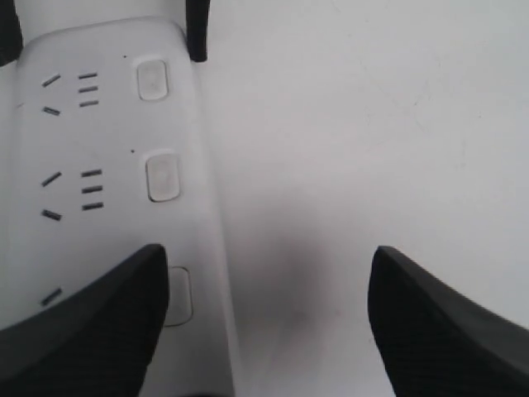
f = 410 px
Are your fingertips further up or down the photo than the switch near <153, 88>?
down
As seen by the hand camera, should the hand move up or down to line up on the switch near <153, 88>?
up
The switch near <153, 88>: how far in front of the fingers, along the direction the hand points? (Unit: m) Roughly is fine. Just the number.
0.06
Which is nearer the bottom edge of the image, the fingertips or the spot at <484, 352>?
the spot at <484, 352>
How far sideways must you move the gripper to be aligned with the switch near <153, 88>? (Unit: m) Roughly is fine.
0.04 to the left
